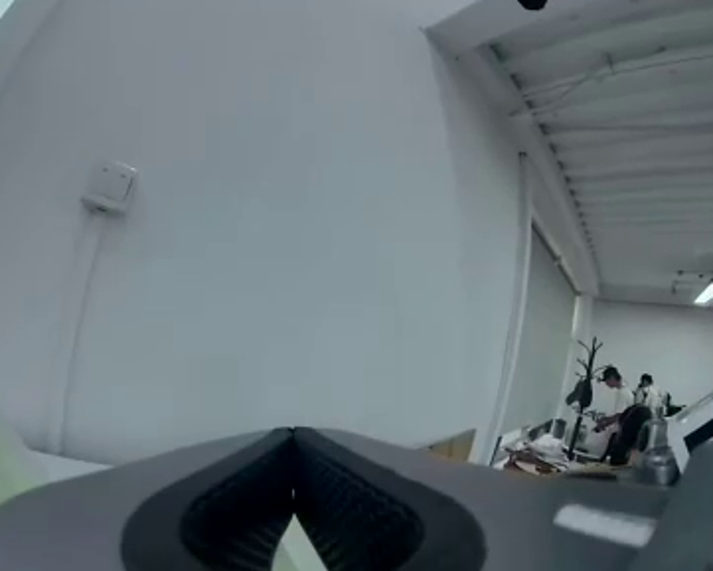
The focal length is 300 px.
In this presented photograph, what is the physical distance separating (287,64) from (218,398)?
0.830m

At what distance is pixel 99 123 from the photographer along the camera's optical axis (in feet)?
1.233

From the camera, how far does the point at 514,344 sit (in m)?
1.671

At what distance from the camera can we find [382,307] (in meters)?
0.883

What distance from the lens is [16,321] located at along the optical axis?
0.969 ft

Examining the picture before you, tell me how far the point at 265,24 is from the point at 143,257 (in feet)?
2.212

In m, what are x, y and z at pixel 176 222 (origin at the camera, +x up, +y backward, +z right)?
(0.124, -0.492, -0.339)

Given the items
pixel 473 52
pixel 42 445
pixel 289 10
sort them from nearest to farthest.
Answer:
pixel 42 445 → pixel 289 10 → pixel 473 52

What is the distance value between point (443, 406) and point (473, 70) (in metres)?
1.586

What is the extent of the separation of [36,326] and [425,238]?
3.531ft

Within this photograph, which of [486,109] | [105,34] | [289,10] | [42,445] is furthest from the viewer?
[486,109]

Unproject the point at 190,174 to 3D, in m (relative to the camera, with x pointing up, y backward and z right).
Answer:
(0.224, -0.505, -0.321)

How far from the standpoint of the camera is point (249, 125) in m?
0.586

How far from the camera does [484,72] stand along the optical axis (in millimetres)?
1314

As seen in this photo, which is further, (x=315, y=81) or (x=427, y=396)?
(x=427, y=396)

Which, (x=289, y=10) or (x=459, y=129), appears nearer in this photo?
(x=289, y=10)

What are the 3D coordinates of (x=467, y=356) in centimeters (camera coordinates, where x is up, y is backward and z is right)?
(-30.7, -128.6, 48.8)

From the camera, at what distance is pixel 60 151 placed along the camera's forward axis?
0.332m

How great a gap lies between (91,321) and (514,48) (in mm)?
2088

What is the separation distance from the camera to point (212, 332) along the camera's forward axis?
0.545 m

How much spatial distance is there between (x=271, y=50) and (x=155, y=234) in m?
0.556

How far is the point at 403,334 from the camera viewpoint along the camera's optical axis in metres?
0.958

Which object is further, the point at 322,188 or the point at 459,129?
the point at 459,129
